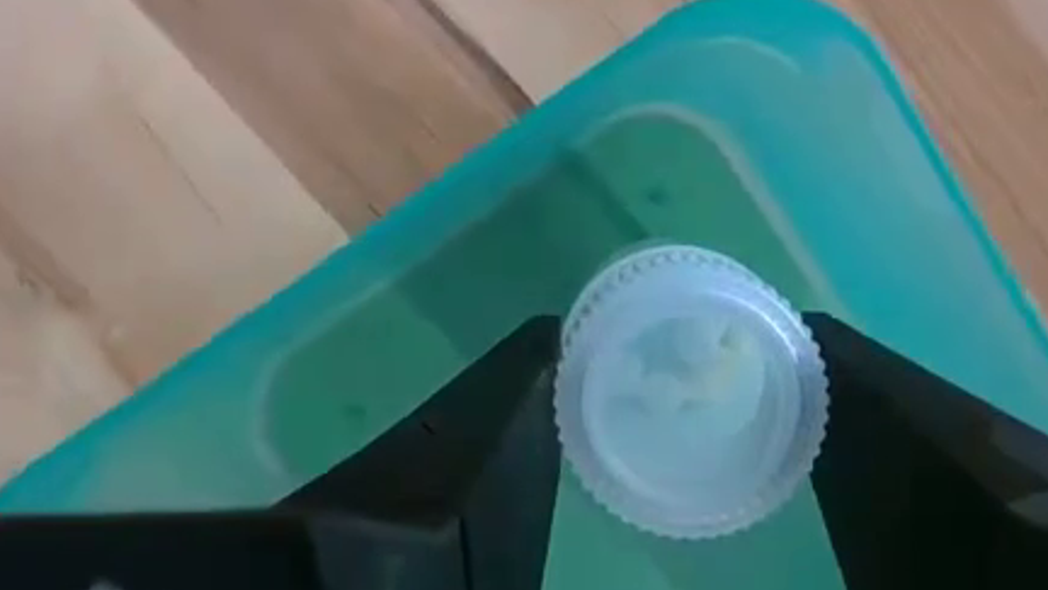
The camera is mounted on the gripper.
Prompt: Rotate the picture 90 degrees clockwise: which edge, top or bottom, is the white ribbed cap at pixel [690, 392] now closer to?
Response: bottom

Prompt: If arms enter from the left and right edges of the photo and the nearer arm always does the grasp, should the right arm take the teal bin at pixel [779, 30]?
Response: yes

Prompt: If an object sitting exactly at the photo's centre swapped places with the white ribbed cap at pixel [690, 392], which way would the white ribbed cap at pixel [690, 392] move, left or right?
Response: left

